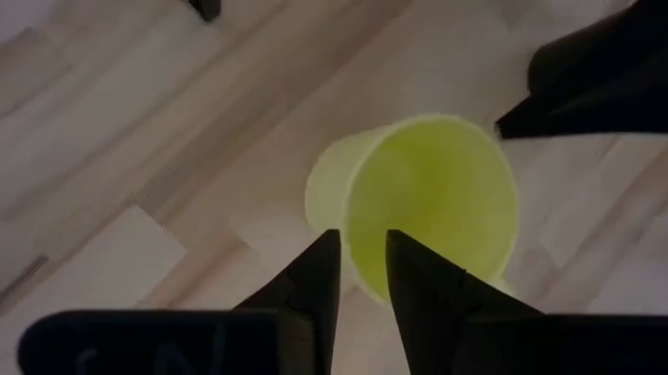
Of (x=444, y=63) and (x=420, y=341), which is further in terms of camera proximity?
(x=444, y=63)

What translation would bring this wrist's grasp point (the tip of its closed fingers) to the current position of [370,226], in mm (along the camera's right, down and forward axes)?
(11, 4, 106)

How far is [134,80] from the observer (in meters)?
0.180

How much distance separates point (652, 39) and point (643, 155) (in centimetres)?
26.5

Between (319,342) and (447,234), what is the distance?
0.455 feet

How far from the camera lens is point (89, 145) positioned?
17.7 centimetres

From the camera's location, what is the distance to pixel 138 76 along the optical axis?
0.181m

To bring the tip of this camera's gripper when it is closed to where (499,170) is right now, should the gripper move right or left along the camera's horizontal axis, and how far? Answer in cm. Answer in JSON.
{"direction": "right", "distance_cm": 6.5}

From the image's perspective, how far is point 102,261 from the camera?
7.21 inches

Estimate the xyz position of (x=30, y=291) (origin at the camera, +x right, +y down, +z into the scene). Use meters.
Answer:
(-0.159, 0.052, 0.175)

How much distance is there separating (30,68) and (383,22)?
196 millimetres

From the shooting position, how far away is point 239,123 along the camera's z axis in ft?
0.650

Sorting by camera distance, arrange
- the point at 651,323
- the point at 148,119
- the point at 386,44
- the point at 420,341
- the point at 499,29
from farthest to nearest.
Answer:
the point at 499,29 > the point at 386,44 > the point at 148,119 > the point at 420,341 > the point at 651,323

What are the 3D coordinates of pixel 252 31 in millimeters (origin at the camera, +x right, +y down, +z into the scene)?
(-49, -93, 196)

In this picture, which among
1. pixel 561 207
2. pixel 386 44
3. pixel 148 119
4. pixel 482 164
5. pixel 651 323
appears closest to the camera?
pixel 651 323

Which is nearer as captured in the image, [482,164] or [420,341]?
[420,341]

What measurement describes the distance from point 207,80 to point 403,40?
5.03 inches

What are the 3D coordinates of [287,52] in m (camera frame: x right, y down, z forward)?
(-0.029, -0.083, 0.203)

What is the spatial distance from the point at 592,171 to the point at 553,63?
0.108 m

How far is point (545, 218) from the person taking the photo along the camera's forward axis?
0.892ft

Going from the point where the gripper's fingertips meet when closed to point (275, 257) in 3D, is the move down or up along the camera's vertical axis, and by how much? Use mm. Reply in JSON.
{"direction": "down", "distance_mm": 22}

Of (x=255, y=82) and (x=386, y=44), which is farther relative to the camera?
(x=386, y=44)

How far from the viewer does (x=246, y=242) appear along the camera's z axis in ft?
0.673

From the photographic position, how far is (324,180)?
7.27 inches

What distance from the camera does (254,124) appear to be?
201 mm

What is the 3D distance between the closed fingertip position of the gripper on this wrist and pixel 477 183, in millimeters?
89

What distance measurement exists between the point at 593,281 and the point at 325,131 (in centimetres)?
27.3
